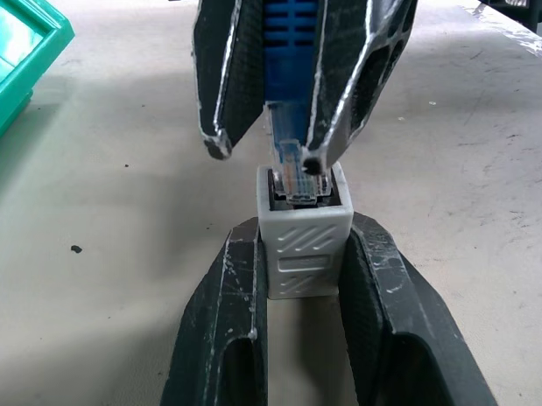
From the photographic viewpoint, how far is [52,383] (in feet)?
0.255

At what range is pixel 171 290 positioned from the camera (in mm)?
93

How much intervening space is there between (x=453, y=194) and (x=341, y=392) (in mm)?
73

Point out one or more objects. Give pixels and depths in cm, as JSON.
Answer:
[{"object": "white coupler", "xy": [303, 245], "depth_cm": 8.0}]

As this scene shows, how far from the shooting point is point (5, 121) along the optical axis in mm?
147

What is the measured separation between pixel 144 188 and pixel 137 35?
0.145 meters

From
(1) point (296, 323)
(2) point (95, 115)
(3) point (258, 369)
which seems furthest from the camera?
(2) point (95, 115)

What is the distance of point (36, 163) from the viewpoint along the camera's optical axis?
13.4 cm

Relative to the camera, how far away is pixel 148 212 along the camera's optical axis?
11.3 centimetres

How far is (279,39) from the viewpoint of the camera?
0.231 ft

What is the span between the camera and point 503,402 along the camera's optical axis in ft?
0.235

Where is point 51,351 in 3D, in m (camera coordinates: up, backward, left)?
(-0.036, -0.083, 0.054)

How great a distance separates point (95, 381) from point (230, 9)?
8.5 centimetres

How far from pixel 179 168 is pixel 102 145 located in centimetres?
3.9

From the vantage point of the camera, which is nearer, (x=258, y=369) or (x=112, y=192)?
(x=258, y=369)

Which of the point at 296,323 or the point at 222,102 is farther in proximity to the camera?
the point at 296,323

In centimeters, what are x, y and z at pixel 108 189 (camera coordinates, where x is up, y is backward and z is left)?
(0.5, -12.2, 5.8)

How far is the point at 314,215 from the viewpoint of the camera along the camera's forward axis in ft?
0.248
